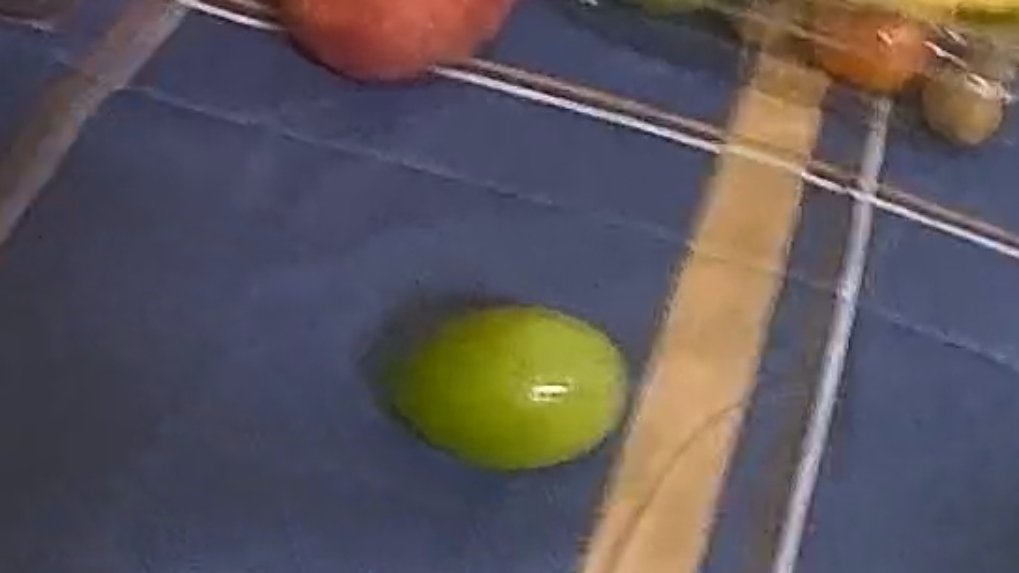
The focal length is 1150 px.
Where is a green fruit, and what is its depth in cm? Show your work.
Location: (510, 388)
Edges: (381, 388), (628, 388)
Size in pixels = 628 - 381 = 247 px
Physical size ≈ 5.8 cm
Distance = focal length * physical size / size in pixels = 1150 * 5.8 / 247 = 27.0 cm
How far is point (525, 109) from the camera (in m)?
0.342
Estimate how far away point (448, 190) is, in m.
0.319
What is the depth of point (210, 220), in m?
0.300
